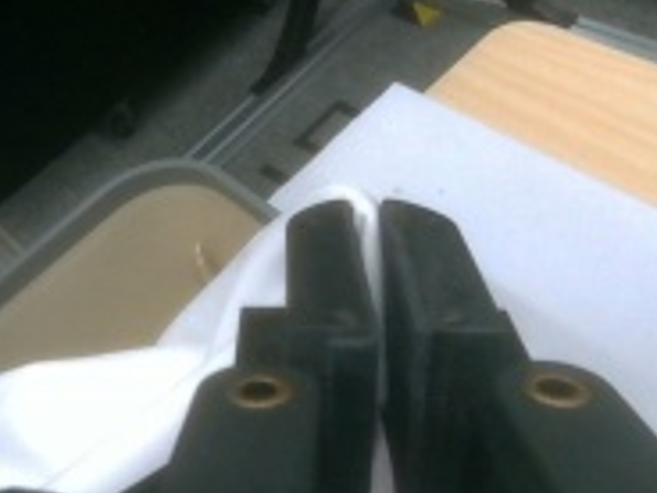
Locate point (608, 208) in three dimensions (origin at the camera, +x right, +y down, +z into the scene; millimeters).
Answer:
(123, -17, 346)

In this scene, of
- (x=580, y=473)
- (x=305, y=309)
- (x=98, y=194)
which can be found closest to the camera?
(x=580, y=473)

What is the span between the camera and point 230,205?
0.972 feet

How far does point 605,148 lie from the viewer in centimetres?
39.4

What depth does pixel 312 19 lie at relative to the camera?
1411 millimetres

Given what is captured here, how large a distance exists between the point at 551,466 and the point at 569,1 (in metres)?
1.470

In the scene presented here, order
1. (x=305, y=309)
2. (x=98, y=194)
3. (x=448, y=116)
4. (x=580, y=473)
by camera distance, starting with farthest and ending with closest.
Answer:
(x=448, y=116), (x=98, y=194), (x=305, y=309), (x=580, y=473)

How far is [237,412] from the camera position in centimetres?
6.9

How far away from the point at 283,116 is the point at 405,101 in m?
1.014

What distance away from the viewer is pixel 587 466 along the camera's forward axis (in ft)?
0.206

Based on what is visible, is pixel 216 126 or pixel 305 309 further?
pixel 216 126

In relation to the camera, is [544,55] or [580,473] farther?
[544,55]

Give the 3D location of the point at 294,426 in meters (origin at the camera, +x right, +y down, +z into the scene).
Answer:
(-0.003, 0.016, 0.068)

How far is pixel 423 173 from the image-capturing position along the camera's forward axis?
382 millimetres

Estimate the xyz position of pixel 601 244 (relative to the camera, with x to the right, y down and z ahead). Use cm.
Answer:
(11.6, -0.1, 33.7)

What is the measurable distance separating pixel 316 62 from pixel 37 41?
0.533 m

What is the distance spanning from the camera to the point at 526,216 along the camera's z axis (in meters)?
0.354

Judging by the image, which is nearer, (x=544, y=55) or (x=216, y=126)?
(x=544, y=55)

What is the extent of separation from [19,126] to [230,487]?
125.5cm

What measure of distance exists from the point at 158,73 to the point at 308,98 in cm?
27.7

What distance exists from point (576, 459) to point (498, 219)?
299 millimetres

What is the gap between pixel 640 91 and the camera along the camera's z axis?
0.411 meters

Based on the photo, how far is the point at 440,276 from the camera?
88 mm
